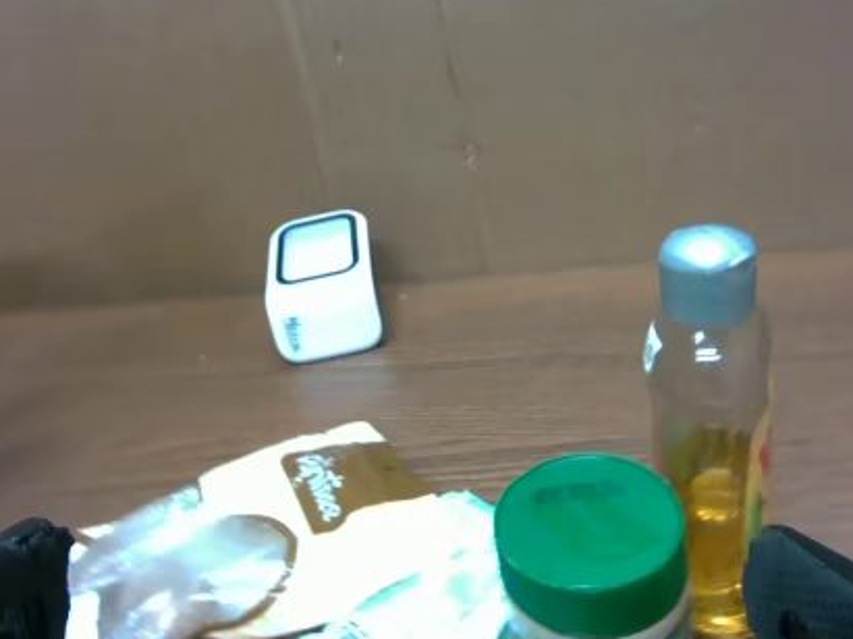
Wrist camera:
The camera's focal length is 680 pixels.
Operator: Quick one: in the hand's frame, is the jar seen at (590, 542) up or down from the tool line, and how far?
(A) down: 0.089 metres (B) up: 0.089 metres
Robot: (A)
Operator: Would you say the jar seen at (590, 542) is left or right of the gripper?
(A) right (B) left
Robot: (A)
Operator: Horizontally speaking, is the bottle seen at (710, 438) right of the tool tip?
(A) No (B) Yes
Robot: (B)
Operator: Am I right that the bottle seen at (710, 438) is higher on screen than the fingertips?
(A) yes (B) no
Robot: (A)
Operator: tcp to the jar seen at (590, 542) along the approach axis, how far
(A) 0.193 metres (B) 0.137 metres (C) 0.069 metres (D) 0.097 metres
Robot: (D)
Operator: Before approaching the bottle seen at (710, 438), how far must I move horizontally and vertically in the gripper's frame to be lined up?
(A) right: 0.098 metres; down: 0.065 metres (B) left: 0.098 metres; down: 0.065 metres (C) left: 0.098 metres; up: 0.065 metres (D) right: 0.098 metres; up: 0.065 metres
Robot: (A)
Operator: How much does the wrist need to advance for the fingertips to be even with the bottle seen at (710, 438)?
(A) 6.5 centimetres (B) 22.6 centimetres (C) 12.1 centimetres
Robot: (C)
